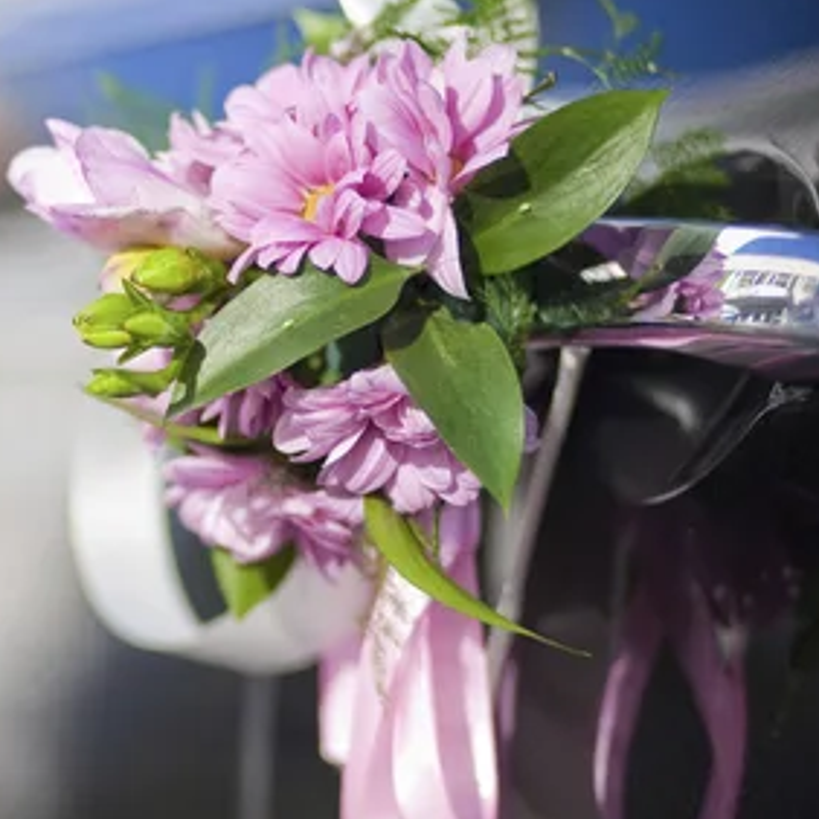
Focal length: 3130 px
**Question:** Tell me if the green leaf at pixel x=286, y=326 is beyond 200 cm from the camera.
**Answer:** No

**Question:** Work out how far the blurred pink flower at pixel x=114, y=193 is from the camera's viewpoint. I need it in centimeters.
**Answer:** Approximately 70.8 cm

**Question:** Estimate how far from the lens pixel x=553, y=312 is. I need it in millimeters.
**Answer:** Approximately 702 mm

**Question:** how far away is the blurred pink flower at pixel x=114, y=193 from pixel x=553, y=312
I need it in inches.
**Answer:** Approximately 4.0 in

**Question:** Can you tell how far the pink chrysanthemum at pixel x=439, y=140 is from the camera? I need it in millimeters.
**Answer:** Approximately 688 mm

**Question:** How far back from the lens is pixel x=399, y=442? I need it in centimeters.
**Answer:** Approximately 69.7 cm

